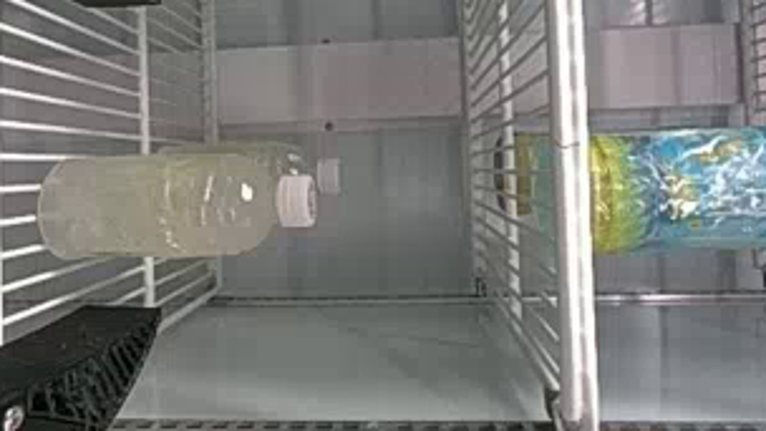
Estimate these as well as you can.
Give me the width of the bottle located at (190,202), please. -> 0.057 m
